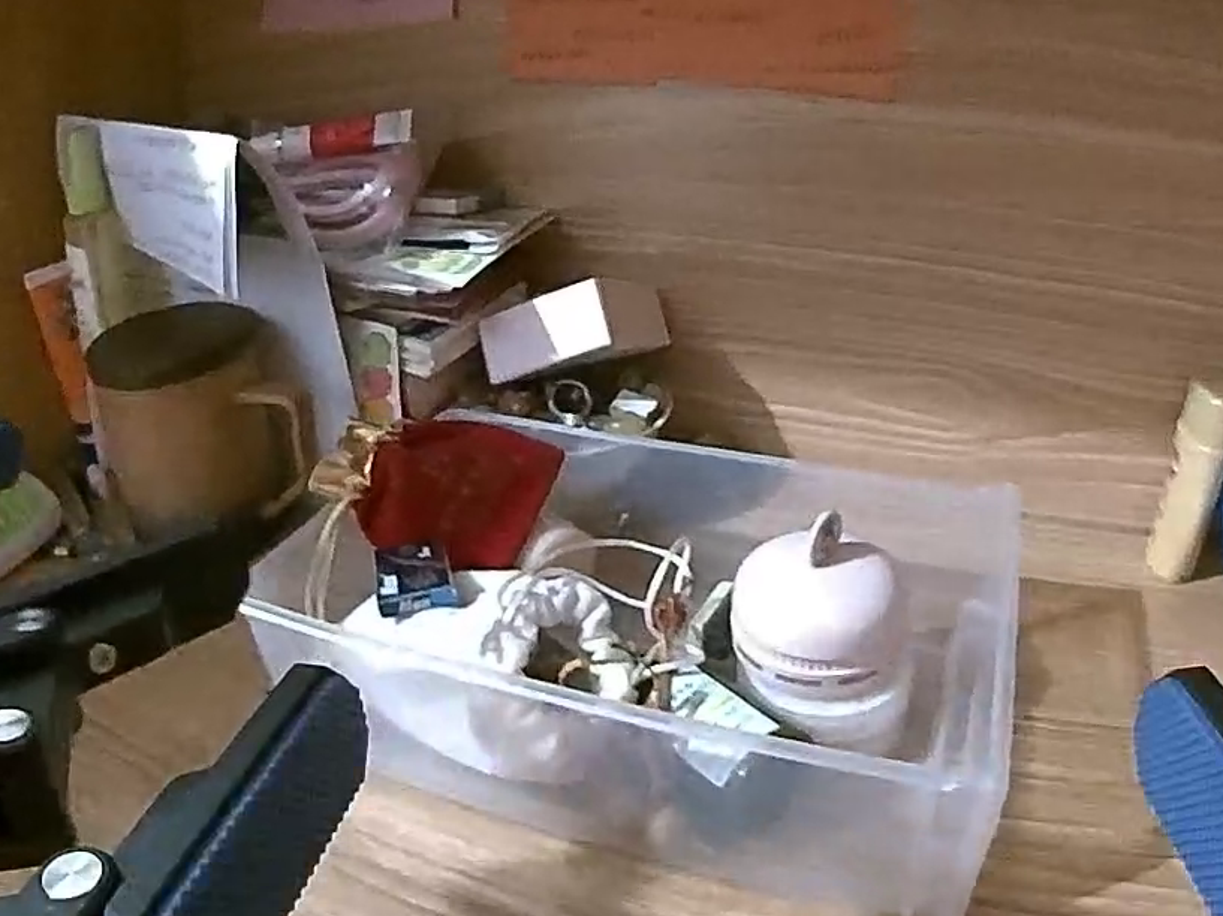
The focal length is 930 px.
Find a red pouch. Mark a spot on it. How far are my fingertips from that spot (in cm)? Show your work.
Where the fingertips would meet: at (755, 675), depth: about 12.9 cm
Red pouch: at (464, 488), depth: about 34.3 cm
Ahead = object depth - fingertip depth = 34.3 - 12.9 = 21.4 cm
Right of the fingertips: about -10.9 cm
Down from the fingertips: about -1.0 cm
Distance = sqrt(ahead^2 + right^2 + down^2) = sqrt(21.4^2 + (-10.9)^2 + (-1.0)^2) = 24.0 cm
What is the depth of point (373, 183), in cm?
41.4
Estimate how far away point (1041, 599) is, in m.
0.419
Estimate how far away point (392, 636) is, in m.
0.282
